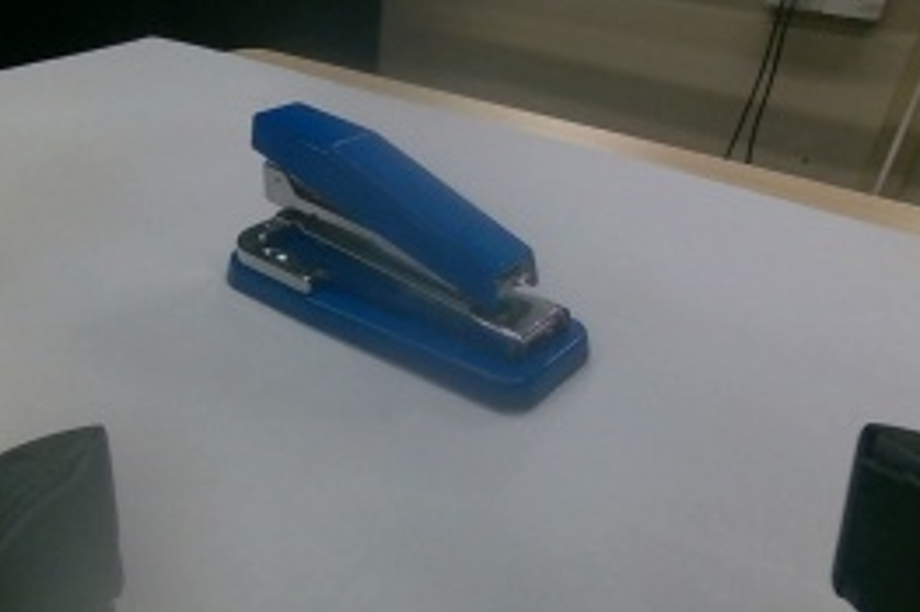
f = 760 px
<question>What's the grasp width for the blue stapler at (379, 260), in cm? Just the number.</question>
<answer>5.7</answer>
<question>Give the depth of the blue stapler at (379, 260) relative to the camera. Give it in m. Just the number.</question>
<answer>0.255</answer>
